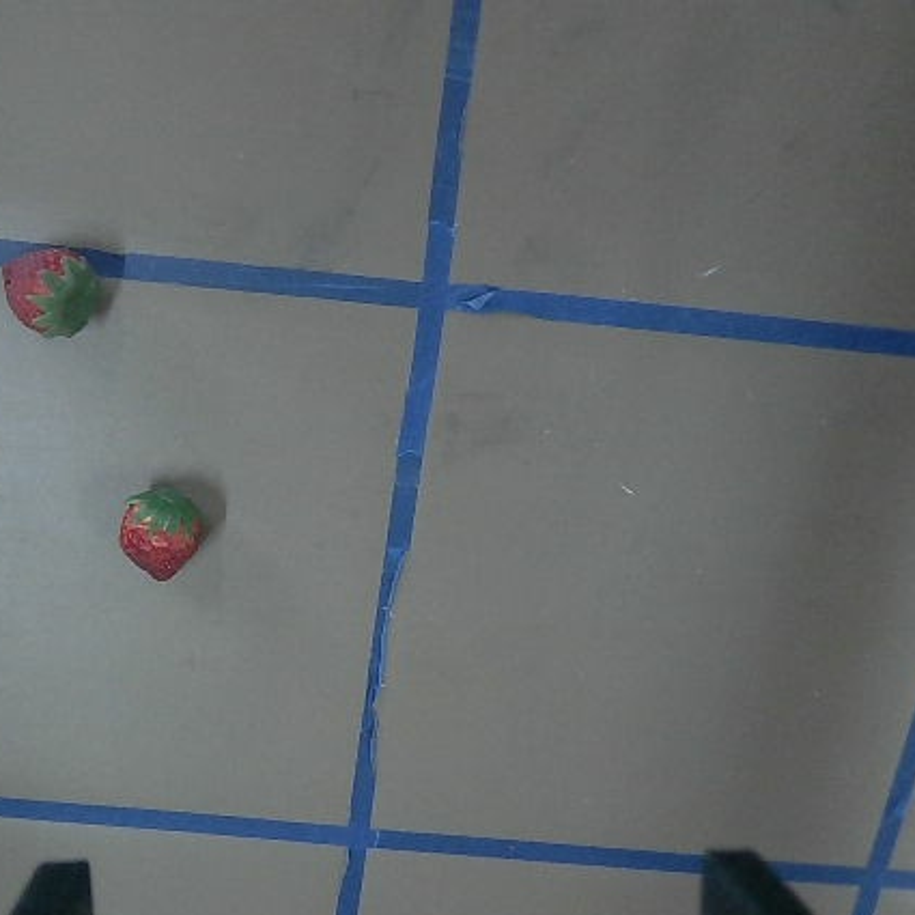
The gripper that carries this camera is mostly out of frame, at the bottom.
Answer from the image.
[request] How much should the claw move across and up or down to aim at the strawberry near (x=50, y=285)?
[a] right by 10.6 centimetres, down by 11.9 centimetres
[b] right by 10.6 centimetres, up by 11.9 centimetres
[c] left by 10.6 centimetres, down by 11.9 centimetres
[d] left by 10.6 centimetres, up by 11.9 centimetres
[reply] d
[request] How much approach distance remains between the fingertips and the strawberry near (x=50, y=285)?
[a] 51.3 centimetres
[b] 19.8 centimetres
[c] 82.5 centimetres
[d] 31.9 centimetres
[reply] b
